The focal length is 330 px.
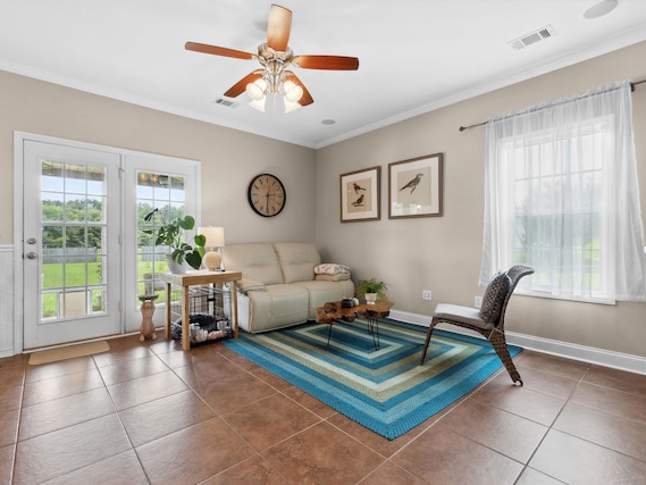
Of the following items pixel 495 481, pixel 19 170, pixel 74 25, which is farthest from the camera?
pixel 19 170

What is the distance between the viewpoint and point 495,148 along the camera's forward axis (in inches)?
132

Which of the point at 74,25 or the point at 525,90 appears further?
the point at 525,90

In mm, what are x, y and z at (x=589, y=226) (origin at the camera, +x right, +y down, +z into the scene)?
(2252, -135, 2820)

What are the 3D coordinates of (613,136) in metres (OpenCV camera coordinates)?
(2.35, -0.86, 2.71)

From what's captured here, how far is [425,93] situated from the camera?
368cm

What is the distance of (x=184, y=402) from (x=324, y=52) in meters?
2.95

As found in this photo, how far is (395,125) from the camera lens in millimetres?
4349

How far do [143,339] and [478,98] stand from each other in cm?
442

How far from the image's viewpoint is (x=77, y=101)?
3265 millimetres

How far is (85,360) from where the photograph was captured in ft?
9.30

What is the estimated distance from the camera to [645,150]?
2608 mm

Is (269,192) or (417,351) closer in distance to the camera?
(417,351)

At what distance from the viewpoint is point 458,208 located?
12.2ft

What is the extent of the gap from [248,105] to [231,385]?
310 cm

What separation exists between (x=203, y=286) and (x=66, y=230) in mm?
1539

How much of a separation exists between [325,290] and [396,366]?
170 centimetres

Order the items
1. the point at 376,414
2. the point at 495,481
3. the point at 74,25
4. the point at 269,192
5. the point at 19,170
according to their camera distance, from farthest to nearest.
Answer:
the point at 269,192
the point at 19,170
the point at 74,25
the point at 376,414
the point at 495,481

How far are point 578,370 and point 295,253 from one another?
3.34 m

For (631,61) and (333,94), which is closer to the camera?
(631,61)

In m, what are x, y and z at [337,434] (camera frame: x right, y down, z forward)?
(0.08, 1.07, 1.81)

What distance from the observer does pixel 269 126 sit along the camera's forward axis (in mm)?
4664

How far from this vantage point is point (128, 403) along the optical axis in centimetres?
211
